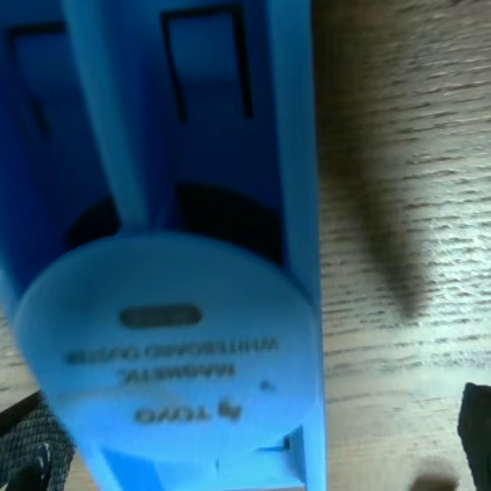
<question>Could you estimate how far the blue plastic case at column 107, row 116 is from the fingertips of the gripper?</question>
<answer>6.8 cm</answer>
